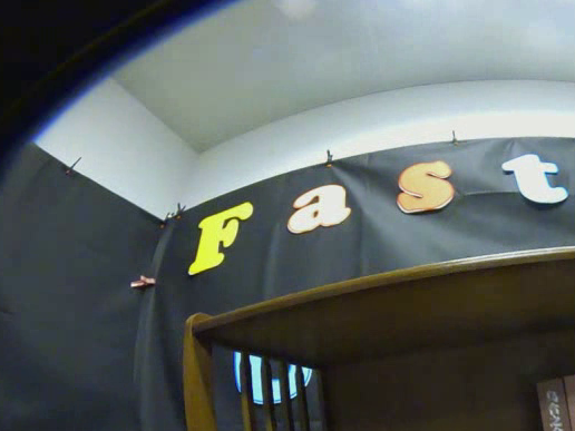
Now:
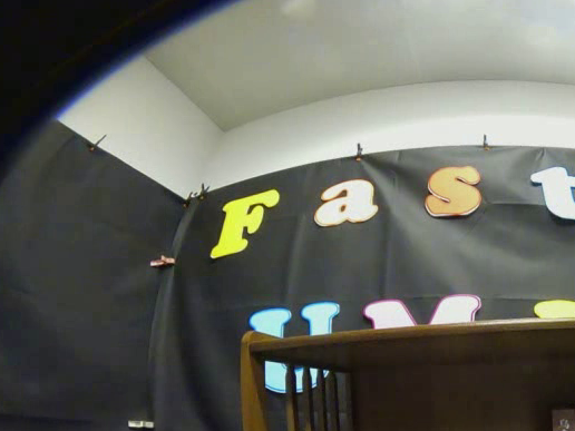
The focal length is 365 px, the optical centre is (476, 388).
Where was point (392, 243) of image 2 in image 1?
[367, 243]
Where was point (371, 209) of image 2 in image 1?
[344, 212]
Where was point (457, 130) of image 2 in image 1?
[426, 130]
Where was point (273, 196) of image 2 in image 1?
[247, 209]
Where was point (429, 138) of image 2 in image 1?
[398, 140]
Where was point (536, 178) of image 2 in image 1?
[508, 167]
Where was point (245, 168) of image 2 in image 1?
[220, 185]
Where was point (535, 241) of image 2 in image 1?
[513, 227]
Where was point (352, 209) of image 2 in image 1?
[325, 214]
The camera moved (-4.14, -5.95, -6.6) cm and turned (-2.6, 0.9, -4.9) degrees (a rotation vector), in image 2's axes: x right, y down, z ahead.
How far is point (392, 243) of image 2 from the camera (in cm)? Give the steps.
In image 1: (367, 243)
Lens distortion: too large to triangulate
Depth by eye: about 100.8 cm
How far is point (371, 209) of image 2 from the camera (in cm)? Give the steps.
In image 1: (344, 212)
Lens distortion: too large to triangulate
Depth by eye: about 101.0 cm
